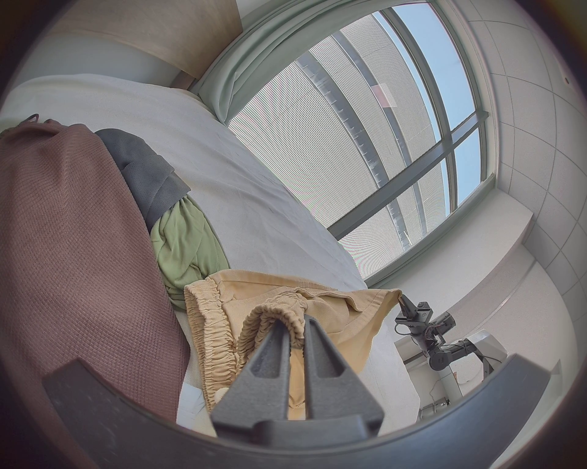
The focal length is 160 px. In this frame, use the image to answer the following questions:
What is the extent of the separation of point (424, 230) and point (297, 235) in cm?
208.0

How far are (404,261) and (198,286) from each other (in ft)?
7.246

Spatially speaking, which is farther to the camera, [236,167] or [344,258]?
[344,258]

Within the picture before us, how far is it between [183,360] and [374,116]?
5.041ft

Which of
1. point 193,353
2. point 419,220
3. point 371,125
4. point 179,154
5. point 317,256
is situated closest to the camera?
point 193,353

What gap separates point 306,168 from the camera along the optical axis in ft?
3.781

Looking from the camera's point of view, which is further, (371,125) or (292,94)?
(371,125)

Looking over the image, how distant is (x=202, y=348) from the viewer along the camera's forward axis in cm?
10.9

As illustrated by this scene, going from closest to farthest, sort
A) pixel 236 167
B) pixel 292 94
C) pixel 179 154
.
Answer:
pixel 179 154 → pixel 236 167 → pixel 292 94

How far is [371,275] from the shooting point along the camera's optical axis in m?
1.958

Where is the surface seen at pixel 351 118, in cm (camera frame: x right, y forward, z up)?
(43.3, 96.7, 86.3)

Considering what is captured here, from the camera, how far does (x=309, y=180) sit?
1.222 m

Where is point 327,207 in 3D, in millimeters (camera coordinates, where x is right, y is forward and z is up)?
(315, 1426, 248)

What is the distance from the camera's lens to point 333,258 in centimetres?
83.8

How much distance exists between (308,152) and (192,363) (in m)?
1.230

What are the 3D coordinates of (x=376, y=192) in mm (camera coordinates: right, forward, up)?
(804, 1399, 412)

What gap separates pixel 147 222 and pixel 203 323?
108 mm

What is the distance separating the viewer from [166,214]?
0.453 feet

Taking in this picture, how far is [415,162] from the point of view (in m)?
1.222

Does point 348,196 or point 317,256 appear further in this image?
point 348,196

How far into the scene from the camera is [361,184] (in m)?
1.334

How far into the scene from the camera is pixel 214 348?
0.333 ft
